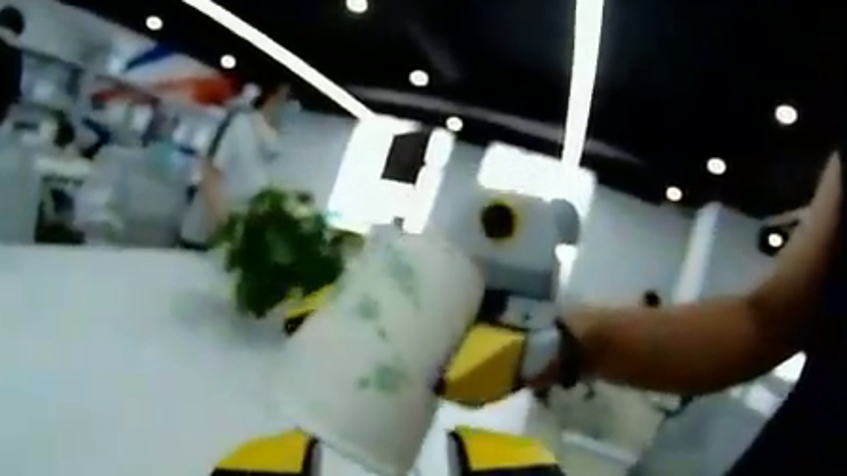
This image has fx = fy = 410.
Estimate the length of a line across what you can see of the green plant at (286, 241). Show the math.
Actual size: about 24.2 cm
Edges: (228, 269), (327, 222)
Size in the image = sqrt((327 - 228)^2 + (269 - 222)^2) = 110 px
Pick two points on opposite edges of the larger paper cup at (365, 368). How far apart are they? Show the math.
Actual size: about 8.1 cm
Edges: (332, 448), (420, 237)
Size in the image = sqrt((420 - 332)^2 + (448 - 237)^2) = 229 px
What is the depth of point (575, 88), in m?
2.695
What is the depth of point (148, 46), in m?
4.356
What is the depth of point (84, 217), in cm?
211.6
